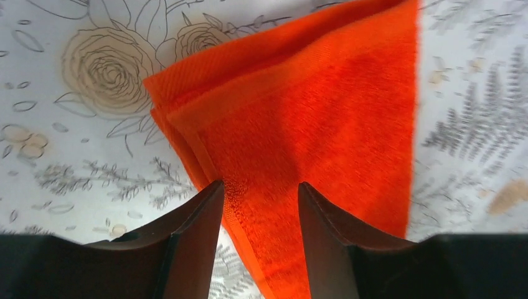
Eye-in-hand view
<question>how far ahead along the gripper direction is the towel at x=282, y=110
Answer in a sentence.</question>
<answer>The remaining forward travel before the fingers are even with the towel at x=282, y=110 is 28 mm.</answer>
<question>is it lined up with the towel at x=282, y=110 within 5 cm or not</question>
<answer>Yes.</answer>
